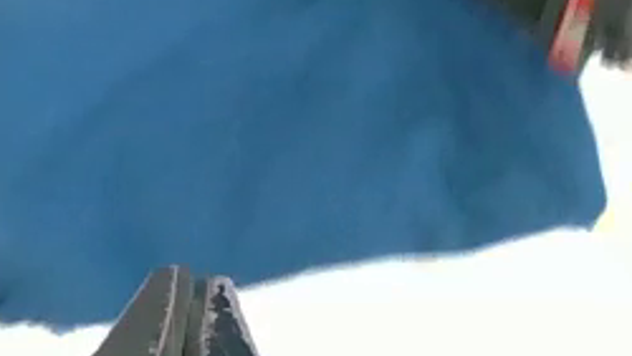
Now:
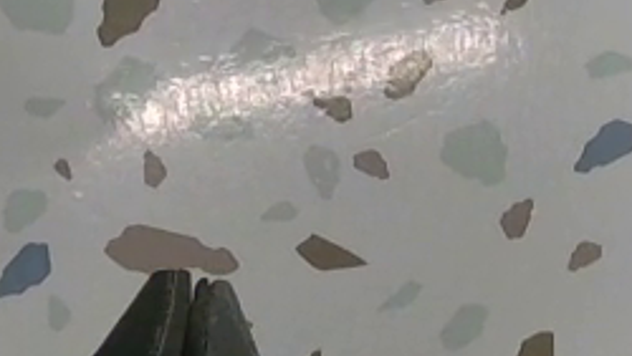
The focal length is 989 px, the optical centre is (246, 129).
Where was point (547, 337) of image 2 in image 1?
out of view
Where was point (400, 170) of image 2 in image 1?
out of view
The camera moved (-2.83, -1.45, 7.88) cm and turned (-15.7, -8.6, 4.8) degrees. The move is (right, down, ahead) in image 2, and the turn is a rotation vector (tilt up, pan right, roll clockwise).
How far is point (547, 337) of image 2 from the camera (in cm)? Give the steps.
In image 1: out of view, so can't triangulate
Estimated depth ≈ 26.4 cm
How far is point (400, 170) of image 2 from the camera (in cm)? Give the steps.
In image 1: out of view, so can't triangulate
Estimated depth ≈ 23.8 cm
